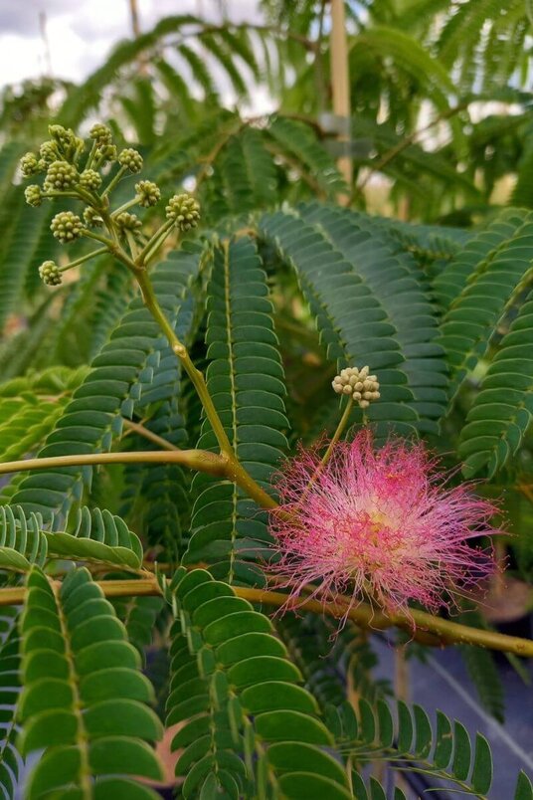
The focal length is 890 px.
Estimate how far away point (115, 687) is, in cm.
14.4
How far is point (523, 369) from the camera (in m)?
0.215
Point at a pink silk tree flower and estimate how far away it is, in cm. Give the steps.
Pixel: (379, 527)
Opposite edges: (273, 511), (490, 547)
Apparent span = sqrt((490 - 273)^2 + (547 - 511)^2) = 220 px
Physical span: about 5.1 cm
Depth = focal length * physical span / apparent span = 890 * 5.1 / 220 = 20.6 cm
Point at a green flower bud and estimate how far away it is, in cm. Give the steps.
Pixel: (357, 385)
Opposite edges: (335, 376), (380, 395)
Apparent span = sqrt((380 - 335)^2 + (395 - 376)^2) = 49 px
Physical span: about 1.1 cm
Depth = focal length * physical span / apparent span = 890 * 1.1 / 49 = 20.0 cm
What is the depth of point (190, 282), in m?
0.249
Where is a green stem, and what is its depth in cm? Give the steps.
Pixel: (205, 398)
Opposite edges: (137, 269), (265, 507)
Apparent span = sqrt((265 - 137)^2 + (507 - 269)^2) = 270 px
Physical span: about 5.5 cm
Depth = focal length * physical span / apparent span = 890 * 5.5 / 270 = 18.1 cm
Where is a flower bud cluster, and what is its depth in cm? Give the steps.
Pixel: (97, 204)
Opposite edges: (28, 152), (187, 230)
Apparent span = sqrt((187 - 28)^2 + (230 - 152)^2) = 177 px
Physical span: about 3.7 cm
Depth = focal length * physical span / apparent span = 890 * 3.7 / 177 = 18.6 cm
